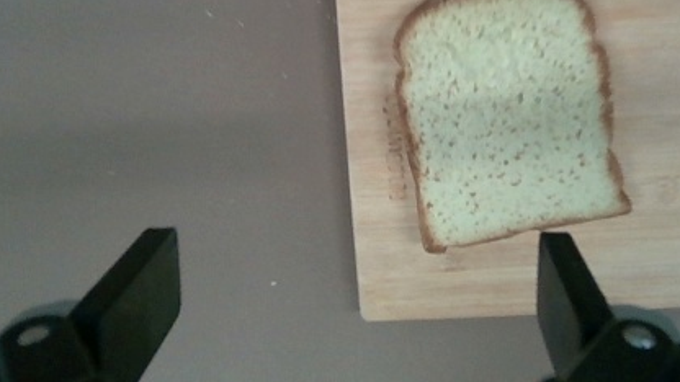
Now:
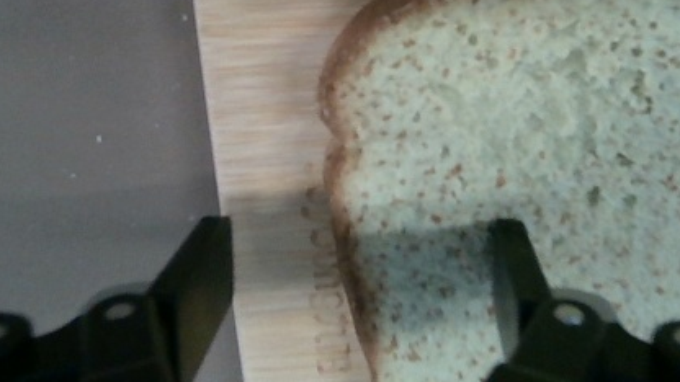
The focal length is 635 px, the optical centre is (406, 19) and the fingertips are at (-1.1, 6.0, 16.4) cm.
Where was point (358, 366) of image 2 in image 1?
[410, 196]
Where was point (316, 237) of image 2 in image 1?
[389, 123]
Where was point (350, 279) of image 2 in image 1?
[407, 136]
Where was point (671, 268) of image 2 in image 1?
[562, 136]
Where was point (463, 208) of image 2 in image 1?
[458, 101]
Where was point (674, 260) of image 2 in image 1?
[563, 132]
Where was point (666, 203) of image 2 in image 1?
[555, 102]
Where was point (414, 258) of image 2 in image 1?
[436, 126]
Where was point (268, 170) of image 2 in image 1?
[367, 88]
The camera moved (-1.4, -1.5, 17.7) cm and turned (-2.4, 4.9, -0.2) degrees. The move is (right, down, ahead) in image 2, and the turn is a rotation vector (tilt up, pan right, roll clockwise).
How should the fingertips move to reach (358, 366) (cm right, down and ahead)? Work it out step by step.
Match in image 1: (410, 196)
Lens distortion: small
With the camera's turn undone = (410, 196) rotated by (2.4, -4.9, 0.2) degrees = (355, 168)
Shift in y = 168 - 366 = -198 px
Pixels from centre = 168 - 19 = 149 px
Depth = (focal length * move down - pixels from centre * move ahead) / shift = (635 * (-1.5) - 149 * 17.7) / (-198) = (-952.5 - 2637.3) / (-198) = -3589.8 / (-198) = 18.1 cm
Right of the camera = (x - centre x) * depth / focal length = (358 - 406) * 18.1 / 635 = -1.4 cm
Down from the camera = (y - centre y) * depth / focal length = (366 - 19) * 18.1 / 635 = 9.9 cm
Offset = (right, down, depth) - fingertips = (-1.4, 9.9, 18.1) - (-1.1, 6.0, 16.4) = (-0.3, 3.9, 1.7) cm
Would closing now pinch that exact spot? no
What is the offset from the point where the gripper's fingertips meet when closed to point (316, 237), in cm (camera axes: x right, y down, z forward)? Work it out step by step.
Match in image 1: (389, 123)
Lens distortion: small
With the camera's turn undone = (389, 123) rotated by (2.4, -4.9, 0.2) degrees = (334, 96)
Shift in y = 96 - 237 = -141 px
Pixels from centre = 96 - 19 = 77 px
Depth = (focal length * move down - pixels from centre * move ahead) / shift = (635 * (-1.5) - 77 * 17.7) / (-141) = (-952.5 - 1362.9) / (-141) = -2315.4 / (-141) = 16.4 cm
Right of the camera = (x - centre x) * depth / focal length = (316 - 406) * 16.4 / 635 = -2.3 cm
Down from the camera = (y - centre y) * depth / focal length = (237 - 19) * 16.4 / 635 = 5.6 cm
Offset = (right, down, depth) - fingertips = (-2.3, 5.6, 16.4) - (-1.1, 6.0, 16.4) = (-1.2, -0.4, 0.0) cm
Would closing now pinch that exact spot? yes
